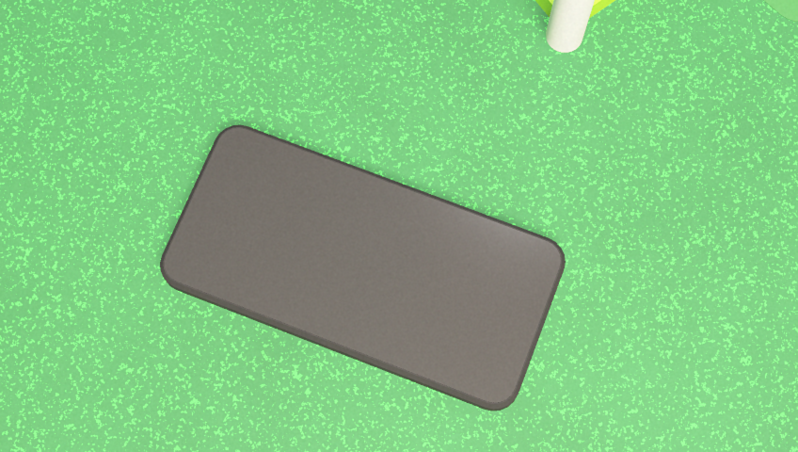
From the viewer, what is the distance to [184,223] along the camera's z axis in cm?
51.0

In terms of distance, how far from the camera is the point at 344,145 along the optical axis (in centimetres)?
52.8

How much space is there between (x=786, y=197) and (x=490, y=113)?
0.120 m

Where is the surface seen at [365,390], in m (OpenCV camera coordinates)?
(-0.012, 0.061, 0.500)

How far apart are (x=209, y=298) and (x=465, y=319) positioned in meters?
0.096

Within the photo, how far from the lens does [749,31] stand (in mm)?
542

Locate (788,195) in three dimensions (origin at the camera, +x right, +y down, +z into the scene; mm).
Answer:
(151, -12, 522)

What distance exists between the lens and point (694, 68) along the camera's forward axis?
1.764ft

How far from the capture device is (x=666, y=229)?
20.39 inches

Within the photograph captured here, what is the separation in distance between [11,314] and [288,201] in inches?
4.44

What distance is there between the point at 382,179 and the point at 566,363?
0.099m

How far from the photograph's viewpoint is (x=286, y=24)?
0.543m

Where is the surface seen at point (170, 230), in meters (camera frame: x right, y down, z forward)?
(-0.088, 0.002, 0.518)

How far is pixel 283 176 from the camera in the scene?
1.691ft

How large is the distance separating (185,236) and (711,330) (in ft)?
0.663

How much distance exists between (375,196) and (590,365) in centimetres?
10.3

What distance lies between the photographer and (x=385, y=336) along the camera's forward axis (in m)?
0.497

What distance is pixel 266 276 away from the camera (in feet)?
1.653
